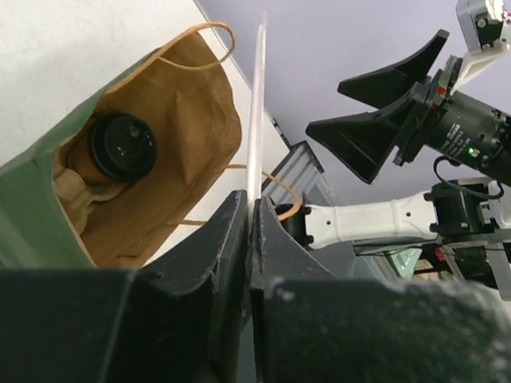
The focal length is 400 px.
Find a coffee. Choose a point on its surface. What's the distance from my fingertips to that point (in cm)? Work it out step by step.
Where the fingertips would meet: at (250, 202), depth ≈ 14.9 cm
Coffee: at (122, 145), depth ≈ 47.0 cm
Forward = object depth − fingertip depth = 47.0 − 14.9 = 32.1 cm
Right of the fingertips ≈ -16.3 cm
Down from the fingertips ≈ -3.0 cm
Total distance = √(forward² + right² + down²) = √(32.1² + (-16.3)² + (-3.0)²) = 36.1 cm
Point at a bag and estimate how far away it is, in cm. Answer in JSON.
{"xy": [15, 203], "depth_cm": 31.9}
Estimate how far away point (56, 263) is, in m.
0.332
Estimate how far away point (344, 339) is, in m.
0.030
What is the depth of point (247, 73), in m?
0.904
